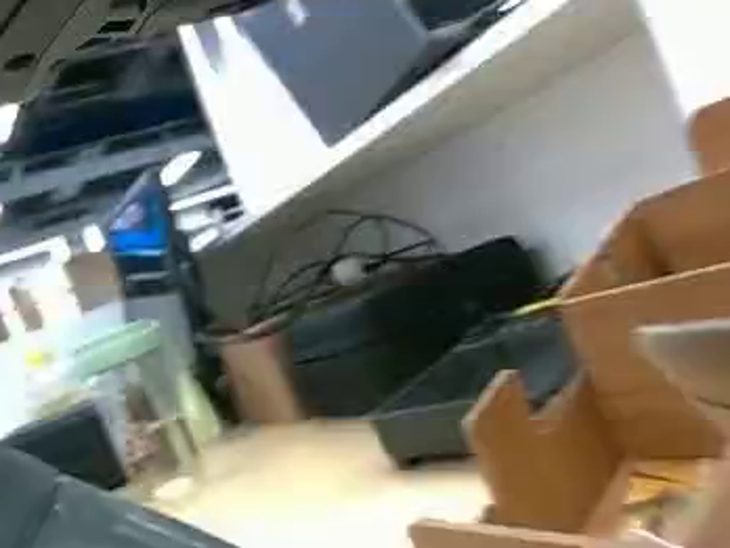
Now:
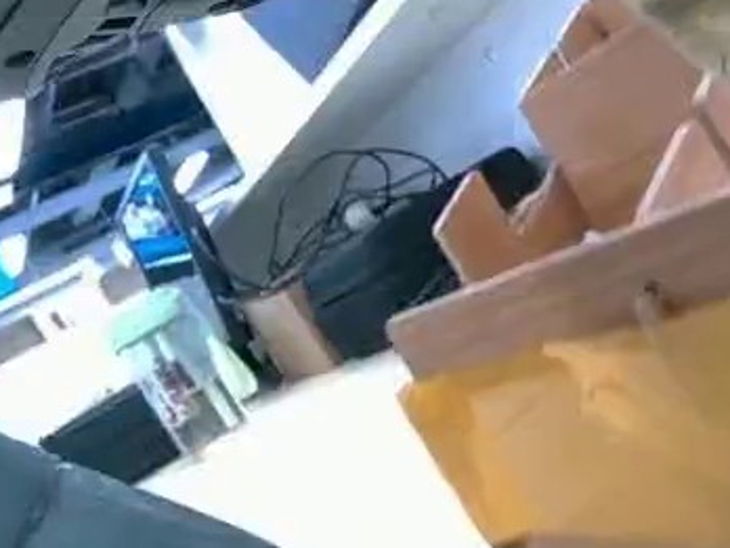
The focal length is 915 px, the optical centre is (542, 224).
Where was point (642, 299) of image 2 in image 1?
out of view
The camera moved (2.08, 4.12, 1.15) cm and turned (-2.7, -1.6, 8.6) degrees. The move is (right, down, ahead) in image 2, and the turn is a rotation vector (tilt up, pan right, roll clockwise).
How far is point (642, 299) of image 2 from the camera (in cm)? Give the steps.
Same point in image 1: out of view, so can't triangulate
Estimated depth: about 13.8 cm
